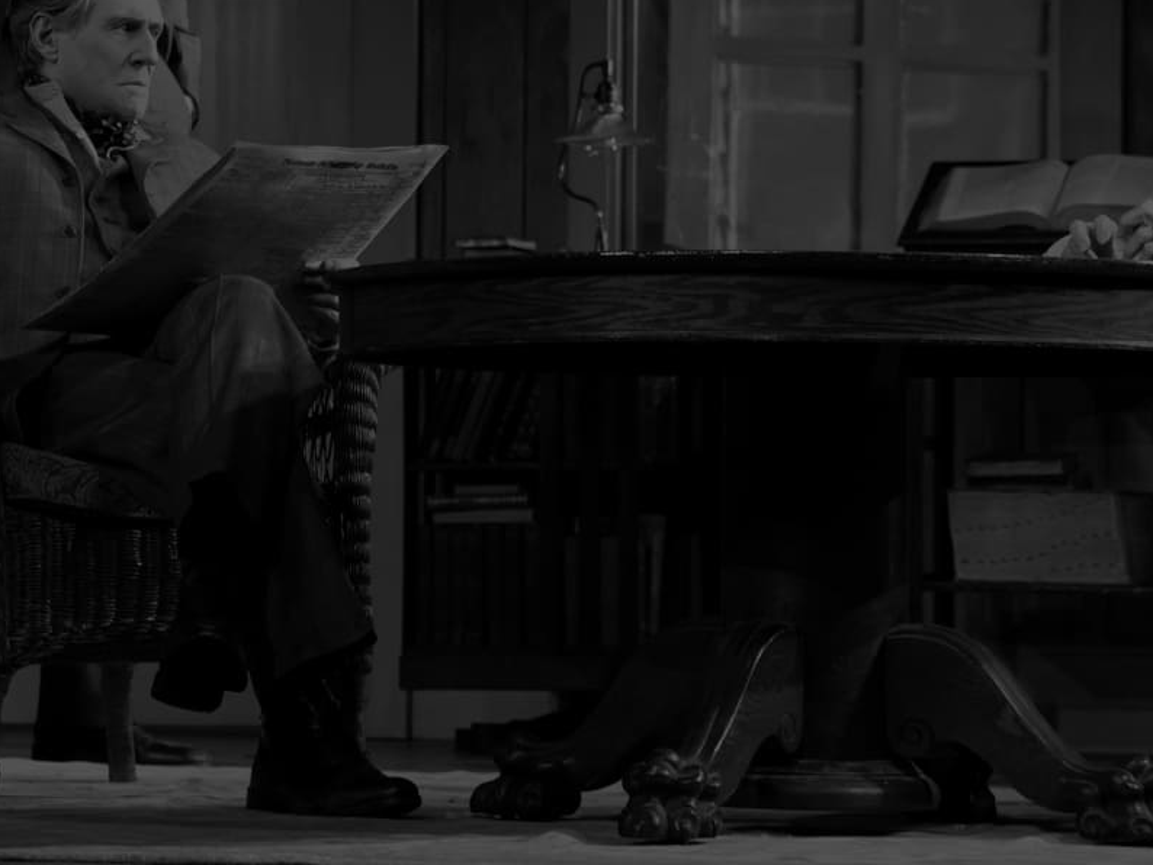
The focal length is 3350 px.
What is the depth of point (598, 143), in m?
5.621
